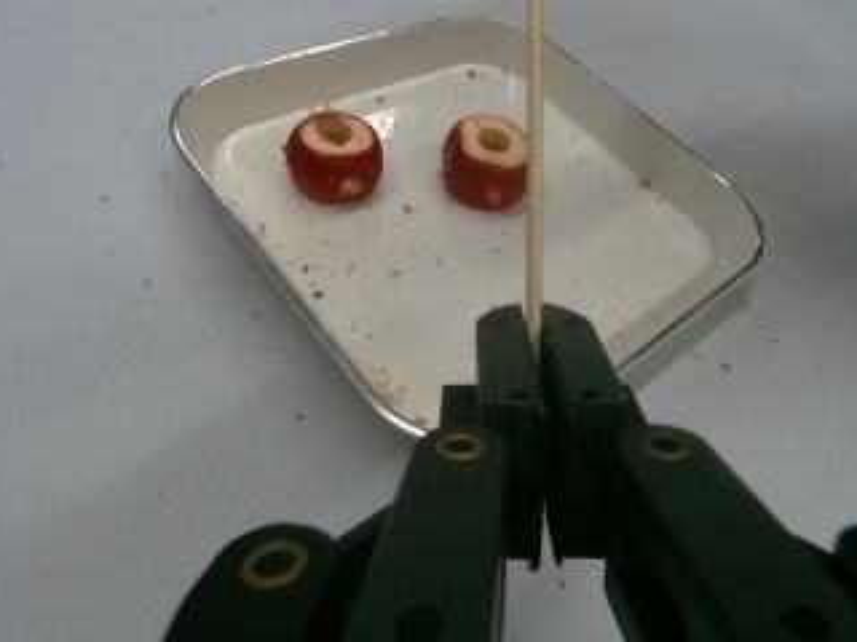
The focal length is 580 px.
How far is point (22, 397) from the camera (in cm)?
13.2
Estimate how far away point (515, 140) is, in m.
0.186
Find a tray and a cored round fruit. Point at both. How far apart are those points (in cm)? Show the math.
Tray: at (392, 266), depth ~ 17.1 cm
Cored round fruit: at (333, 151), depth ~ 16.9 cm
Offset across the image ~ 3.7 cm
Depth offset = 17.1 - 16.9 = 0.2 cm
Straight-line distance = sqrt(offset across the image**2 + depth offset**2) = sqrt(3.7**2 + 0.2**2) = 3.7 cm
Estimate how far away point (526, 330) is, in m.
0.093
